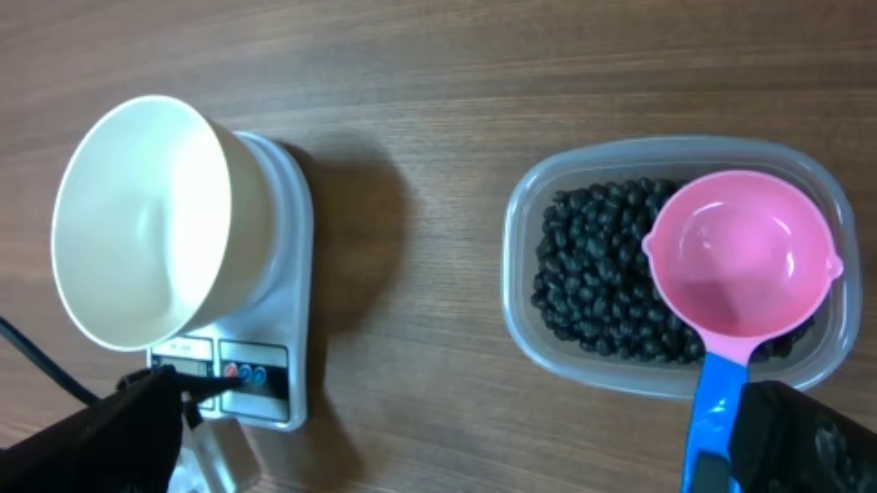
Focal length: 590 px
If you convert top-origin pixel y to y-up coordinates using y' = height - y, which has the smaller y', the scoop at column 736, row 245 or the blue handle at column 713, row 492? -> the blue handle
Viewed upside down, would the blue handle at column 713, row 492 look lower in the photo than the scoop at column 736, row 245? -> no
